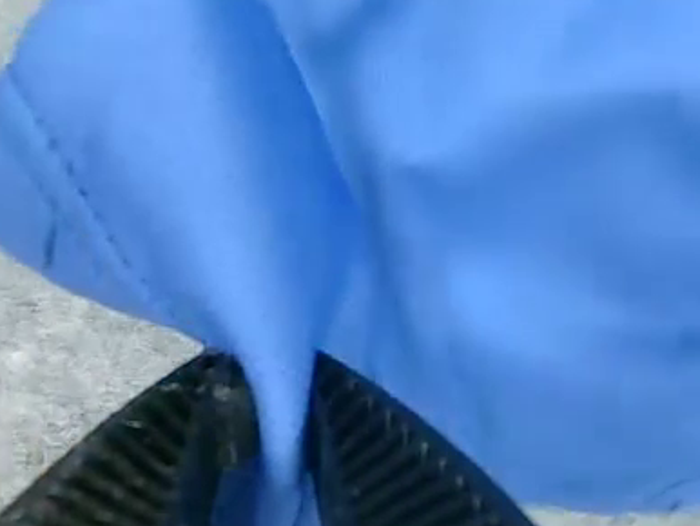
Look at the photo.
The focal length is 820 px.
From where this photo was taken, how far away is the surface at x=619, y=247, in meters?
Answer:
~0.163 m
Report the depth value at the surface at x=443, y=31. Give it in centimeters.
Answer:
~14.0 cm
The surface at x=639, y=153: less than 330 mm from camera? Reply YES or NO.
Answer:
YES
